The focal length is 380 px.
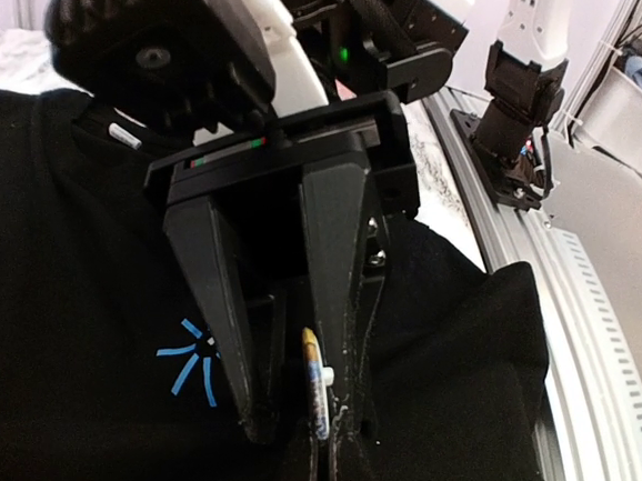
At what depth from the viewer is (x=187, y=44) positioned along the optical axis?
0.214 feet

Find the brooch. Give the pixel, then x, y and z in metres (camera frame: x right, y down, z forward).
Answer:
(316, 384), at (-0.001, 0.035, 0.086)

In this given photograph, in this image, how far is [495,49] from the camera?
33.4 centimetres

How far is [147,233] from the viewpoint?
0.203m

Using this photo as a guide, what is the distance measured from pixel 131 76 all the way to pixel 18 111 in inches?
11.83

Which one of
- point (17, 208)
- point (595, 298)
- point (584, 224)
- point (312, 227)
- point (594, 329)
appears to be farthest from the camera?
point (584, 224)

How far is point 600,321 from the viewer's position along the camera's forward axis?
274 millimetres

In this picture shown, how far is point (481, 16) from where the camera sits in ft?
1.603

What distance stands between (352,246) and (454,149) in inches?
14.14

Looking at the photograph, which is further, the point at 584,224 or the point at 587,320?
the point at 584,224

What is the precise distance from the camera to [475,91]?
1.953 ft

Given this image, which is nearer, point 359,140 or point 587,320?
point 359,140

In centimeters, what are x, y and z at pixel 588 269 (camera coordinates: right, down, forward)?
(27.6, 3.0, 32.5)

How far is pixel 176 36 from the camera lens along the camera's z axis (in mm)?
62

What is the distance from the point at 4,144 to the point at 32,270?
5.45 inches

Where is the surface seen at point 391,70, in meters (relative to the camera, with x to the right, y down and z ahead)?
(0.036, -0.086, 0.176)

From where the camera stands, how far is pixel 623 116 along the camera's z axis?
538mm

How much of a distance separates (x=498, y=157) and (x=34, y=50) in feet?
2.038
